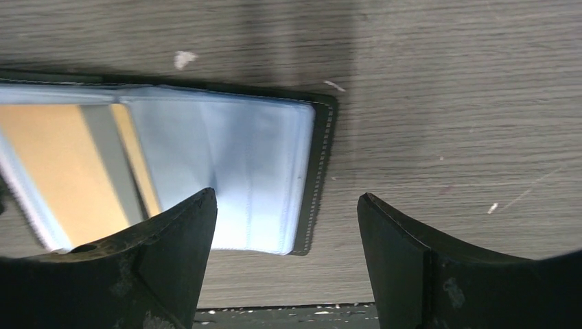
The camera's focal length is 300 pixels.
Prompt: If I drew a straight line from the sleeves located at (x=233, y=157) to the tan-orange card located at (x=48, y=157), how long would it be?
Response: 82 millimetres

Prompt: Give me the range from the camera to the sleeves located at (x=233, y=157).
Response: 141 millimetres

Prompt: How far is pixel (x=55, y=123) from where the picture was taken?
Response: 122 millimetres

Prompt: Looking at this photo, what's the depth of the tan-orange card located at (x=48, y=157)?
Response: 131 millimetres

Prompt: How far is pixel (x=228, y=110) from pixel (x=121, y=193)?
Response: 70 millimetres

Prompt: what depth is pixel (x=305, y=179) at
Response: 154 millimetres

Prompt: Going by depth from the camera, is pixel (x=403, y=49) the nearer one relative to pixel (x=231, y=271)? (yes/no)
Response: Yes

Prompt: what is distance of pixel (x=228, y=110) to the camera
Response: 128 millimetres

